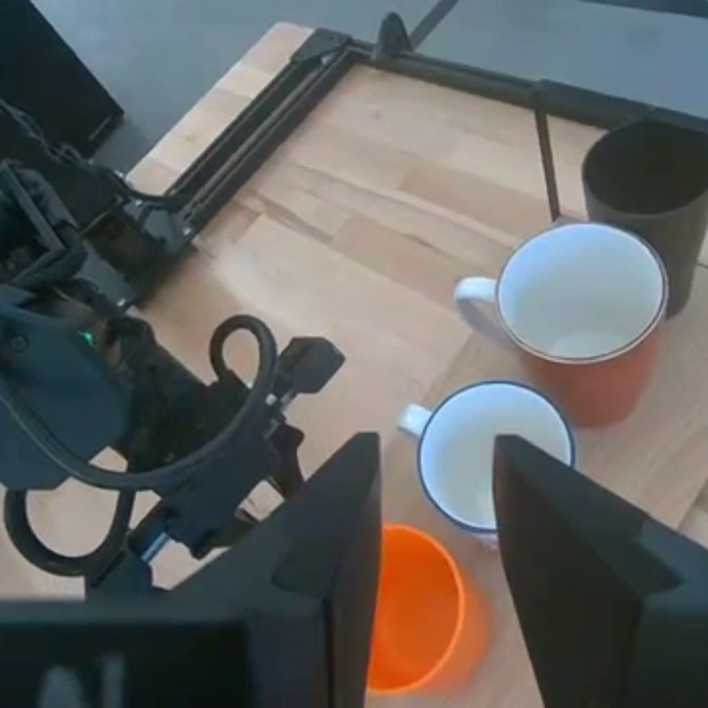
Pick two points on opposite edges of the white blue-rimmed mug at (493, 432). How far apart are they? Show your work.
Actual span ~ 8.1 cm
Opposite edges: (428, 496), (535, 392)
Span in the image = sqrt((535 - 428)**2 + (496 - 392)**2) = 149 px
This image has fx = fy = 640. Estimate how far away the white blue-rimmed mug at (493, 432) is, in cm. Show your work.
Distance = focal length * actual span / span in the image = 640 * 8.1 / 149 = 34.8 cm
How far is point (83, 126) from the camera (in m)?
2.541
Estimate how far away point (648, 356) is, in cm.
36.7
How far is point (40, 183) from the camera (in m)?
0.294
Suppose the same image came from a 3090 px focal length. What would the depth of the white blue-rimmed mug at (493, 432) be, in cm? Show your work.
Distance = focal length * actual span / span in the image = 3090 * 8.1 / 149 = 168.0 cm
